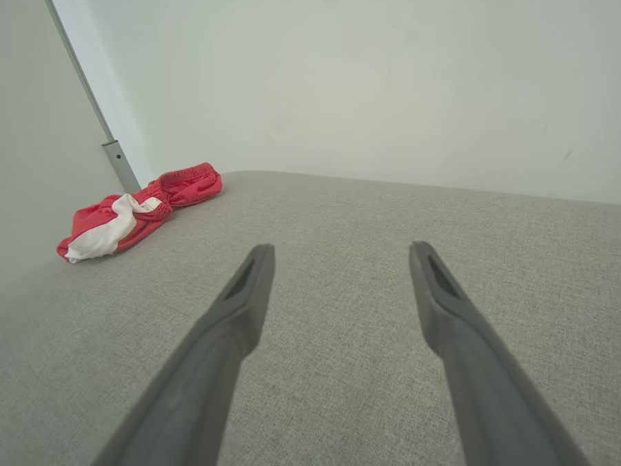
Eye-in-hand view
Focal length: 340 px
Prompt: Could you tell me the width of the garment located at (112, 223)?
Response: 0.057 metres

